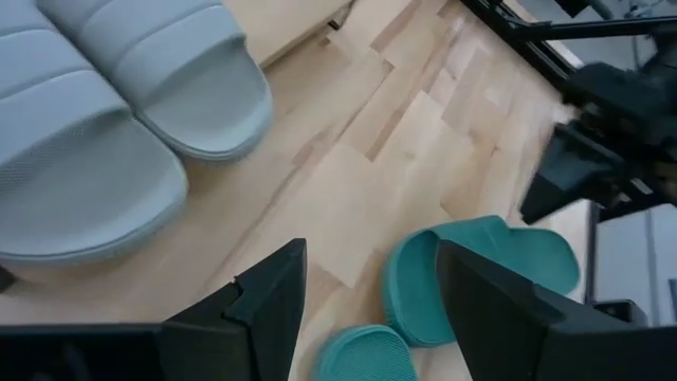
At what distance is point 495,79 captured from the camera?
21.38 inches

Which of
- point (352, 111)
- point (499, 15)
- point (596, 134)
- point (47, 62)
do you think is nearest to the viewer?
point (47, 62)

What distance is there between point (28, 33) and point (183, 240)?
0.148 meters

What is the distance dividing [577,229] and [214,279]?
0.487m

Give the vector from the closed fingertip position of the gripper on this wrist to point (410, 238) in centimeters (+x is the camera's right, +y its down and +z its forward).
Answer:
(5.3, 2.2, 20.5)

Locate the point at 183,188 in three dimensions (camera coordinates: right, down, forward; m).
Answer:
(-0.090, -0.003, 0.194)

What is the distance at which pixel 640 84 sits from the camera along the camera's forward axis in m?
0.228

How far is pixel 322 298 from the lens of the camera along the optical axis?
28.4 cm

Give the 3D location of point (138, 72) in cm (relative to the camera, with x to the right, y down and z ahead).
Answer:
(-11.0, -6.6, 18.3)

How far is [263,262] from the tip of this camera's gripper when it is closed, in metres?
0.038

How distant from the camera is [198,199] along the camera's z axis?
0.886ft

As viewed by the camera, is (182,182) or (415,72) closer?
(182,182)

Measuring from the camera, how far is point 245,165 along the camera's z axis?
0.985ft

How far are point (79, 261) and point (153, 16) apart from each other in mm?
139

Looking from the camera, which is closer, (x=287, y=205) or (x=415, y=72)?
(x=287, y=205)

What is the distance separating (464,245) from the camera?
31.5 cm

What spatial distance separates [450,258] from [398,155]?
0.304 metres

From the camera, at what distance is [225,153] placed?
21.5 centimetres

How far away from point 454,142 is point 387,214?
0.160m

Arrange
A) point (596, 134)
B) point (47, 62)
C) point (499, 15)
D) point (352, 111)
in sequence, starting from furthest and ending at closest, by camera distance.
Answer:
point (499, 15) > point (352, 111) > point (596, 134) > point (47, 62)

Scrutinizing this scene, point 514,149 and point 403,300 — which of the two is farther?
point 514,149

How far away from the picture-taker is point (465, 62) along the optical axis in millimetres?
524

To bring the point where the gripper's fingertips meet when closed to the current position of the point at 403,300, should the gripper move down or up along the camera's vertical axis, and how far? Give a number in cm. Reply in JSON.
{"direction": "down", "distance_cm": 6.7}

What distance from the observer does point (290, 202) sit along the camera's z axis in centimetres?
30.6

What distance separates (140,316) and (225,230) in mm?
81

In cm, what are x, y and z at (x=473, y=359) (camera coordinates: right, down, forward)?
(3.2, 4.0, 8.3)

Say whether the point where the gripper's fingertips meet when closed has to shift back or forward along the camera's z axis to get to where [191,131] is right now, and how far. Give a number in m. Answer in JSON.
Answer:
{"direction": "forward", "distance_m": 0.099}
